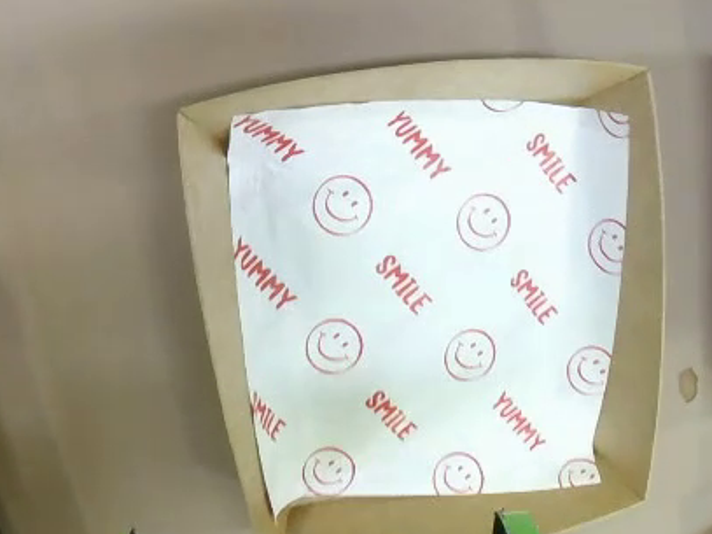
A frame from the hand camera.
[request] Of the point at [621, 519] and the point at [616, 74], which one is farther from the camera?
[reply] Of the point at [616, 74] and the point at [621, 519], the camera is farther from the point at [621, 519].
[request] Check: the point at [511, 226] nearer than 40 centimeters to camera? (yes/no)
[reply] Yes.
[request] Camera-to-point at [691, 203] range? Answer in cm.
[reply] From the lens, the point at [691, 203] is about 21.1 centimeters away.
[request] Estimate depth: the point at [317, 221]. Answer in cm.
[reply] The point at [317, 221] sits 18.9 centimeters from the camera.
